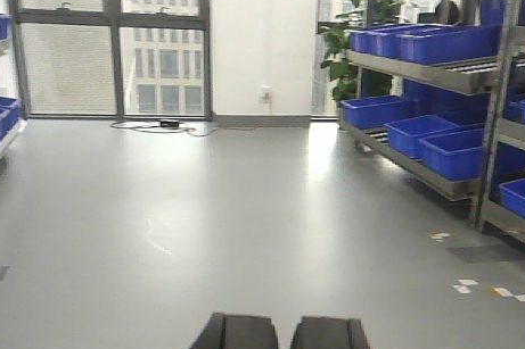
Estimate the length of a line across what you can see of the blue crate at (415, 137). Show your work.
Real size ≈ 42.2 cm
Endpoints: (389, 143), (460, 128)
Apparent size = √((460 - 389)² + (143 - 128)²) = 73 px
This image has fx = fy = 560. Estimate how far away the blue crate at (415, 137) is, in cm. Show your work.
Depth = focal length · real size / apparent size = 560 · 42.2 / 73 = 323.7 cm
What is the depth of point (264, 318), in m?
0.117
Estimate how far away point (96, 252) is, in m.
2.348
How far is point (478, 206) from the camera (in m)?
2.759
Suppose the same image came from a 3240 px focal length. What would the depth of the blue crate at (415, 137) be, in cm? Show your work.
Depth = focal length · real size / apparent size = 3240 · 42.2 / 73 = 1873.0 cm
